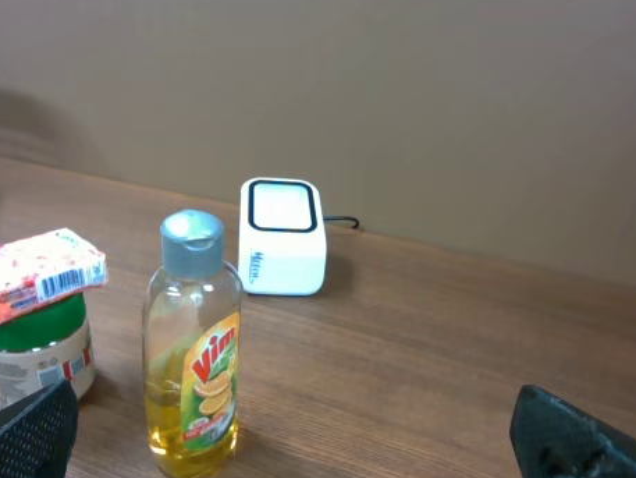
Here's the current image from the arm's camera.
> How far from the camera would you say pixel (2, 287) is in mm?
Roughly 248 mm from the viewpoint.
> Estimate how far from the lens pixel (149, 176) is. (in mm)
Close to 704 mm.
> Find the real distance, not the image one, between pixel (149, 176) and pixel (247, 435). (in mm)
Straight line: 510 mm.
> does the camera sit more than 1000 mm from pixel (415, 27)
no
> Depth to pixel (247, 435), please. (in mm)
About 307 mm.
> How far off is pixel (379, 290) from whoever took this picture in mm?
Pixel (379, 290) sits about 502 mm away.
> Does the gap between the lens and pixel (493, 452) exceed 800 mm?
no
